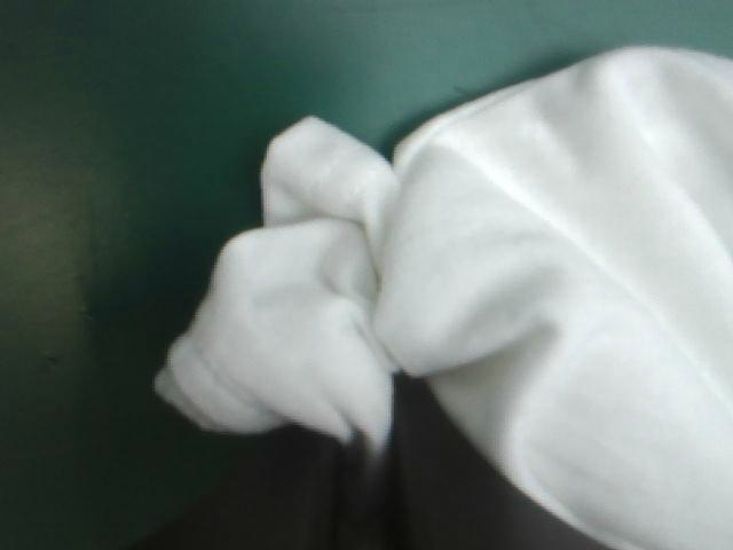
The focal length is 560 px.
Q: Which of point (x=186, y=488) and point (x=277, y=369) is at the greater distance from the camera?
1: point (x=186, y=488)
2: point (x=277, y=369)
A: 1
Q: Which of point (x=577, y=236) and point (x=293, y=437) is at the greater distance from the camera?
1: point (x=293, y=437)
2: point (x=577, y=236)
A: 2
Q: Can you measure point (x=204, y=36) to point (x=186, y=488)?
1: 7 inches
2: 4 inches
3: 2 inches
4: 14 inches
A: 2
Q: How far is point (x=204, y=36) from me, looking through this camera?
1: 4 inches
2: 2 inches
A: 1
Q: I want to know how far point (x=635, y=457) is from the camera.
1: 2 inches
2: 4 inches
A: 2
